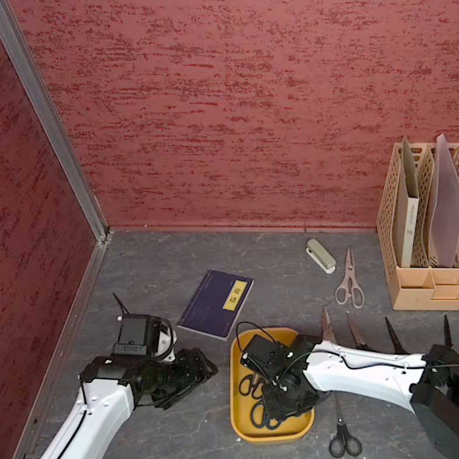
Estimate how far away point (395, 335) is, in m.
1.01
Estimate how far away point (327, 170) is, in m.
1.12
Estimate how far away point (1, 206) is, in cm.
83.3
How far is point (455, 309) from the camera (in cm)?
106.7
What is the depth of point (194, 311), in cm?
104.6
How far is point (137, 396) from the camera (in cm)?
60.0
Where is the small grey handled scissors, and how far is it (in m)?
(344, 442), 0.853 m
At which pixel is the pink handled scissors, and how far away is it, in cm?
(350, 291), 108.4 cm
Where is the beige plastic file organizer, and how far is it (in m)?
(447, 220), 1.048 m
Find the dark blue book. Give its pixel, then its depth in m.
(212, 310), 1.046 m
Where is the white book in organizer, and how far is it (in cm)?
(410, 201), 88.0 cm
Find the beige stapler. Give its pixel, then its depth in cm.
(314, 250), 114.7 cm
